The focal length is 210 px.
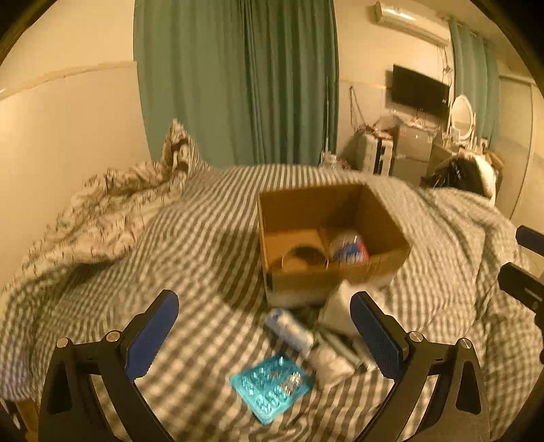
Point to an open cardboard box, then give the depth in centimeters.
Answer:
[391, 228], 29.1 centimeters

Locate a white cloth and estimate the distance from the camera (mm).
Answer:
[337, 309], 225 mm

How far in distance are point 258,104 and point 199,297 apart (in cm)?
212.4

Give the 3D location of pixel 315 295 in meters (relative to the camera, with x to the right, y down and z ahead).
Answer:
(0.070, 0.086, 0.270)

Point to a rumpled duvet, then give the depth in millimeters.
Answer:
(112, 207), 475 millimeters

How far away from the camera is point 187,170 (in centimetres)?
51.9

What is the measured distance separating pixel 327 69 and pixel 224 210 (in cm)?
202.3

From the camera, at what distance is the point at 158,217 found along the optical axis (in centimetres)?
43.2

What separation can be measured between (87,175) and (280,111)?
1.959m

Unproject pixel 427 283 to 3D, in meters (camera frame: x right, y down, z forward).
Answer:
(0.302, 0.094, 0.292)

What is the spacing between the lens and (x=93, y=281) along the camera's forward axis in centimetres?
34.0

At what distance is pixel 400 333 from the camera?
0.208 ft

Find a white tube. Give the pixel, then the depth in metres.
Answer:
(289,328), 0.239 metres

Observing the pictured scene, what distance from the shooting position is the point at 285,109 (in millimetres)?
1867

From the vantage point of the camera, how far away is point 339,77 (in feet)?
5.024

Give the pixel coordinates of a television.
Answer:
(420, 90)

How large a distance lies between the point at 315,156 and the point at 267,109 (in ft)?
2.367

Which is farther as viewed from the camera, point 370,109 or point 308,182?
point 370,109

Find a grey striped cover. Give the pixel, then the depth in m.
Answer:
[204,245], 0.398 m

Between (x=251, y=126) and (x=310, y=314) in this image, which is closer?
(x=310, y=314)

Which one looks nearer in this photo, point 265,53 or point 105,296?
point 105,296

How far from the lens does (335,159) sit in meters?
1.544

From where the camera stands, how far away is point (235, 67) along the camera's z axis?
1426 millimetres
